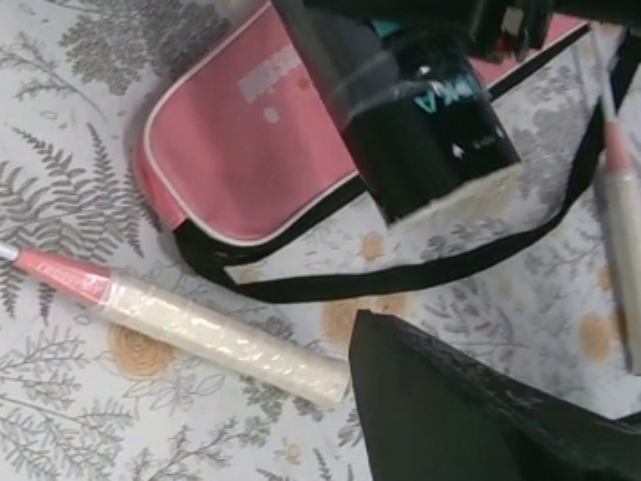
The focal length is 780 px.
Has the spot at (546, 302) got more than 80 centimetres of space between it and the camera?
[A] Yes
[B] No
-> B
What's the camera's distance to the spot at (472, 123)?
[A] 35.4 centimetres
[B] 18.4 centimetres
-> A
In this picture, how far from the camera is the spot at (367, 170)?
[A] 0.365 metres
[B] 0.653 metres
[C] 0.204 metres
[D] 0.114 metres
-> A
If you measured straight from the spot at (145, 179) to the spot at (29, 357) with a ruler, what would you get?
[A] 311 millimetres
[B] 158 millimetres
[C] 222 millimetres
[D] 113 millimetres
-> D
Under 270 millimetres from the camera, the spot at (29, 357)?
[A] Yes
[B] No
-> B
